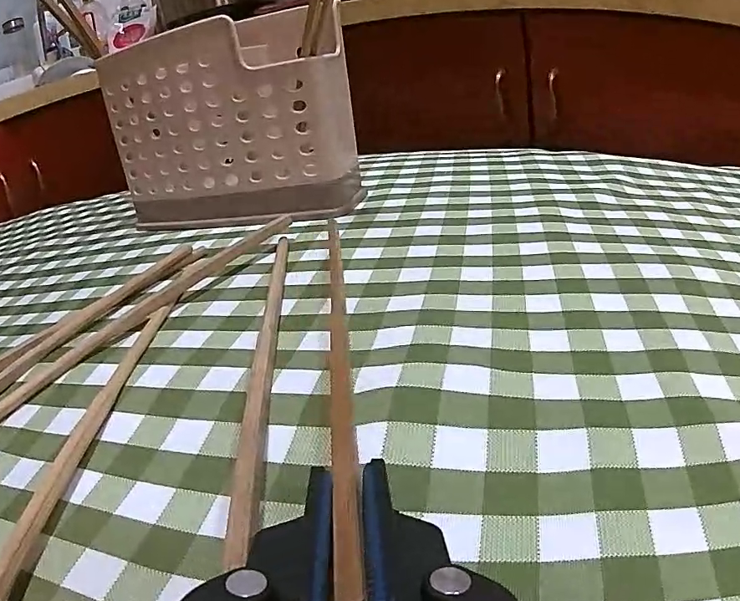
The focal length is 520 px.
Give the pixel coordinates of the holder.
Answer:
(232, 128)

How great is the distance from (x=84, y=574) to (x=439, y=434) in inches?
4.19

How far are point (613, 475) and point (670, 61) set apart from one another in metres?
0.582

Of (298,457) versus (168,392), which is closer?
(298,457)

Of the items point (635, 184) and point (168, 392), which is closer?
point (168, 392)

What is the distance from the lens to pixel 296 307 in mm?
225

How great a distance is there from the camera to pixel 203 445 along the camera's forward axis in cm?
14.9

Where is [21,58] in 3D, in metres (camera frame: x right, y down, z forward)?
(-1.022, -0.769, 1.158)

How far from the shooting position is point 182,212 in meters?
0.360

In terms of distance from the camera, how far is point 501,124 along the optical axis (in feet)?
2.159

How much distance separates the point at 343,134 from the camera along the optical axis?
32.5cm

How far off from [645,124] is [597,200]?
1.115 feet

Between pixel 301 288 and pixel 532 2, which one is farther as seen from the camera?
pixel 532 2

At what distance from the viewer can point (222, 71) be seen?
0.969 ft

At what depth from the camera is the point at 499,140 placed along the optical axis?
2.201 ft

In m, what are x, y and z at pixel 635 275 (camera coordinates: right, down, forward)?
(0.123, -0.014, 0.216)

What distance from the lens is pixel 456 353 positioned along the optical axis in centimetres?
17.6

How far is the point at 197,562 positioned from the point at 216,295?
6.16 inches

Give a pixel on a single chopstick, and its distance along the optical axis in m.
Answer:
[337, 362], 0.174 m
